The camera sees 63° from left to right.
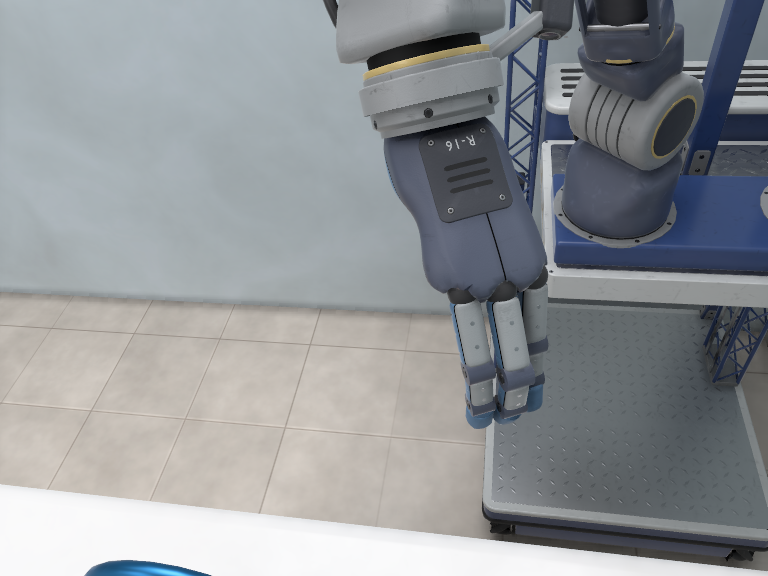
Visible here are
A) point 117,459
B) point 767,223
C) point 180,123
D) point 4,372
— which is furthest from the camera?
point 4,372

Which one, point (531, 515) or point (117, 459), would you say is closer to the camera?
point (531, 515)

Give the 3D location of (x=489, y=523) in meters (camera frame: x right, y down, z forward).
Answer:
(0.253, 0.565, 1.514)

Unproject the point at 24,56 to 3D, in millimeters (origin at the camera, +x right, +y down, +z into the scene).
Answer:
(-884, -569, 1552)

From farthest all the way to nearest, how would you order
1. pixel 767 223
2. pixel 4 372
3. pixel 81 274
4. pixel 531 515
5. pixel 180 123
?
pixel 81 274 → pixel 4 372 → pixel 180 123 → pixel 531 515 → pixel 767 223

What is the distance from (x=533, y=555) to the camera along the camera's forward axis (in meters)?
0.627

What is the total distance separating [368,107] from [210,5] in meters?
1.286

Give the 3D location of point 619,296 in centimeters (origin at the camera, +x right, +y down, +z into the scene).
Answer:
(32.1, 1.2, 86.0)

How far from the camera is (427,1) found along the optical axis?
0.251 meters

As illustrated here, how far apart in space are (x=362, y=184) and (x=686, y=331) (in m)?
0.926

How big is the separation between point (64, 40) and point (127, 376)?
967 mm

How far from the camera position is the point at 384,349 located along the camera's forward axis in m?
1.920

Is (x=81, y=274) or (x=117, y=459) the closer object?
(x=117, y=459)

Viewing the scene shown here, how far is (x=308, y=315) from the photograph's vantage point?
204.9 centimetres

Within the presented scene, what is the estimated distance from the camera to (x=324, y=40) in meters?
1.402

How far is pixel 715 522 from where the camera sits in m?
1.289

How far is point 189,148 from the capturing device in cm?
167.6

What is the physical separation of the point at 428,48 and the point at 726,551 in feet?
4.733

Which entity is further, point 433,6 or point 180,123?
point 180,123

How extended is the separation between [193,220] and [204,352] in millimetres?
418

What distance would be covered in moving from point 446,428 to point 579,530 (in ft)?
1.489

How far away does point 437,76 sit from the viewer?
0.850 feet

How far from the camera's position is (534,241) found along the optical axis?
11.08 inches
